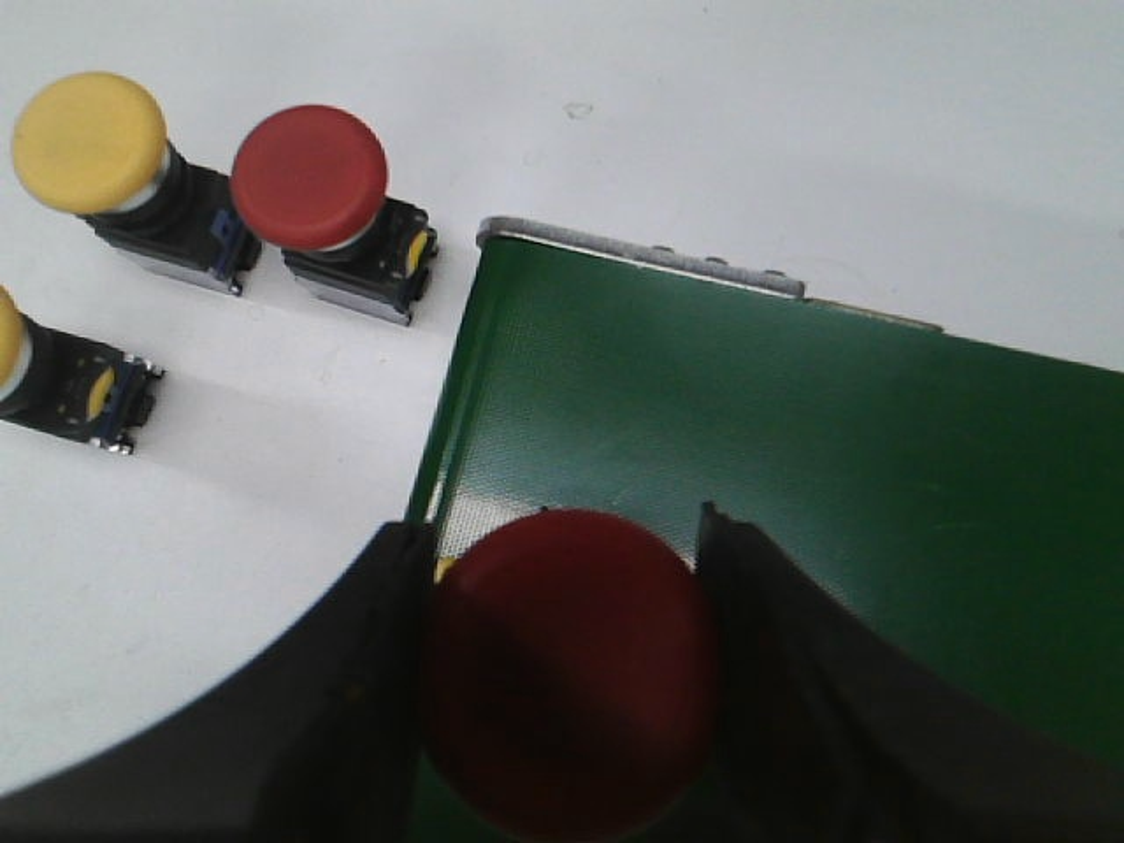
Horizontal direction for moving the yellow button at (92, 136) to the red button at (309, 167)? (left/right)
right
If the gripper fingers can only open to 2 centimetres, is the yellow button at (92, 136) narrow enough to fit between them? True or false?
false
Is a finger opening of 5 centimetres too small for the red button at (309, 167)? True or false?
false
